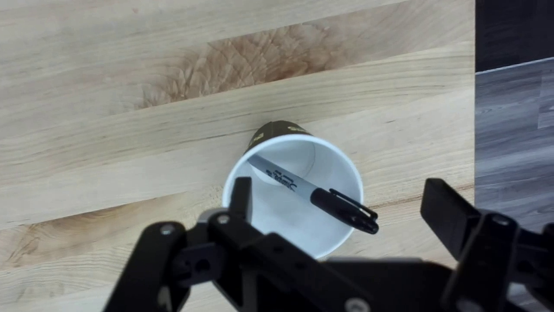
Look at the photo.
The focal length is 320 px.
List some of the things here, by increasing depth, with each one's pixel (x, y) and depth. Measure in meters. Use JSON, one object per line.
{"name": "black marker pen", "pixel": [349, 211], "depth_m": 0.196}
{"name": "white paper cup", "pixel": [276, 209], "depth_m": 0.261}

